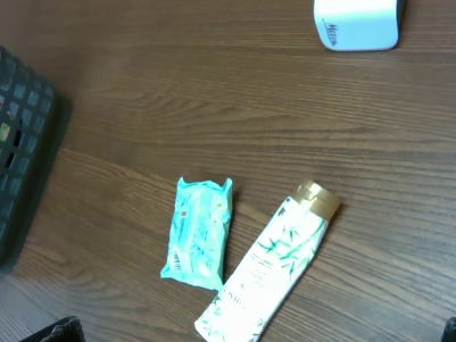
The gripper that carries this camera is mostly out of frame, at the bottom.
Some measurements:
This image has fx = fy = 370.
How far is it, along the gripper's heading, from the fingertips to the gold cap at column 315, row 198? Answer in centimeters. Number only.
26
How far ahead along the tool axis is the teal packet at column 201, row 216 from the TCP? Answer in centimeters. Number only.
31
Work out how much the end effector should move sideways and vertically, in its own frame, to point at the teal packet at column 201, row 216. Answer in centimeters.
7 to the left and 12 down
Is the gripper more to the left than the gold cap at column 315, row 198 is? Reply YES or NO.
YES
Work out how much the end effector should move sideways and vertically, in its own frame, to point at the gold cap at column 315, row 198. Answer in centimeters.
5 to the right and 8 down
